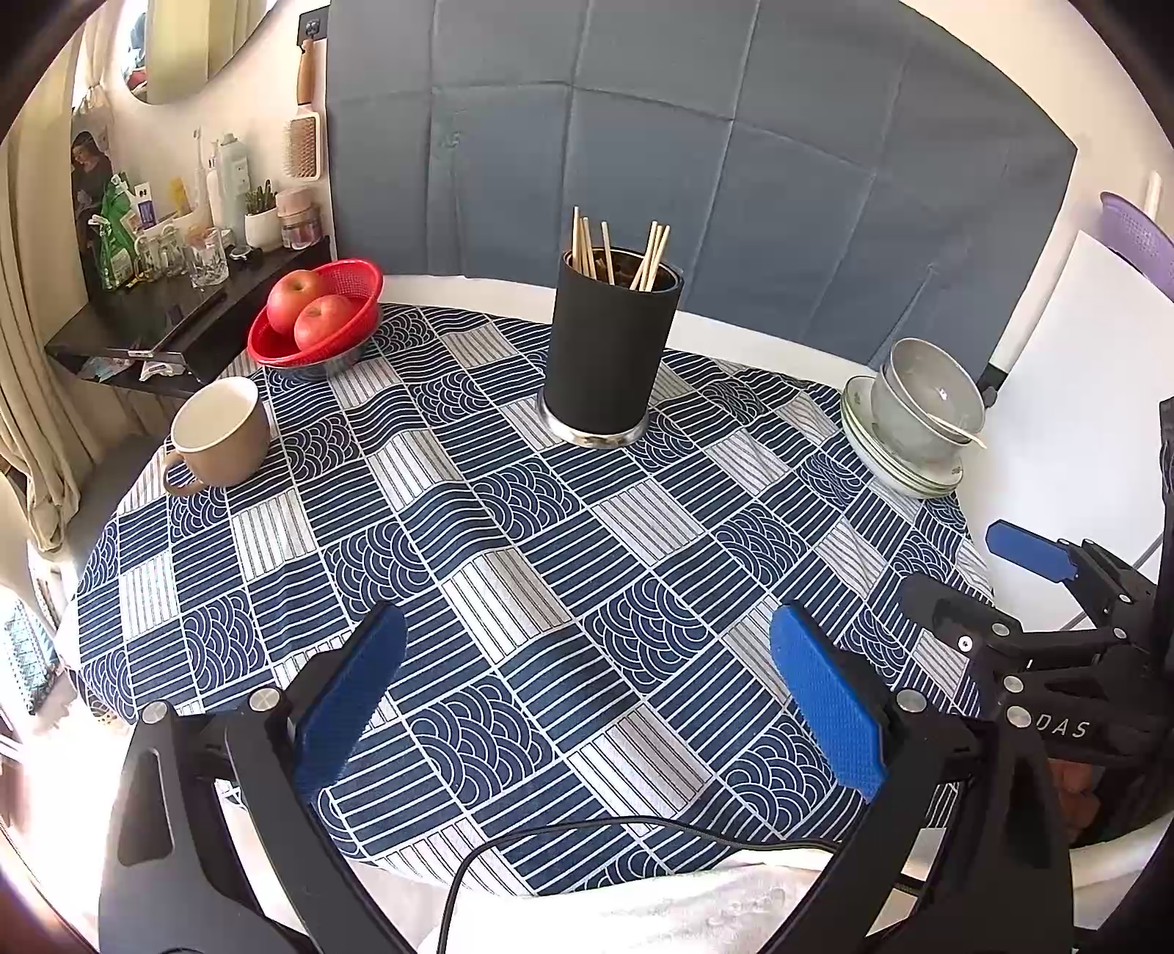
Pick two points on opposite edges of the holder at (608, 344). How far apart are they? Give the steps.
Physical size ≈ 9.9 cm
Edge pixels: (550, 338), (660, 357)
Size in pixels = √((660 - 550)² + (357 - 338)²) = 112 px
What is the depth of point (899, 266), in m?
0.51
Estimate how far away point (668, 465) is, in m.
0.44
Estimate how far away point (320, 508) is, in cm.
34.2
